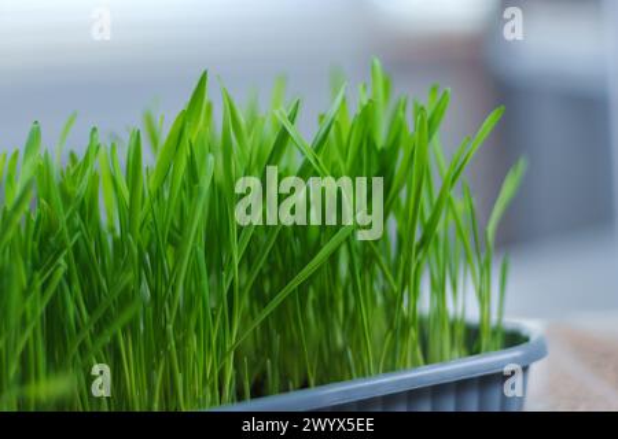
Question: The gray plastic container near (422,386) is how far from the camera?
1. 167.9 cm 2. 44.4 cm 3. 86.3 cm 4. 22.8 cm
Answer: 2.

